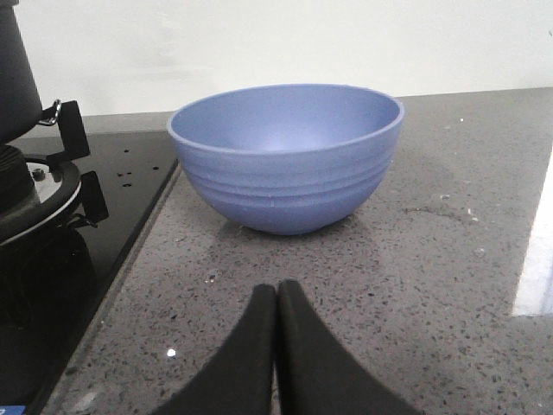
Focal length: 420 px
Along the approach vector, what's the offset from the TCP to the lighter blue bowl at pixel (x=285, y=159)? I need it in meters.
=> 0.105 m
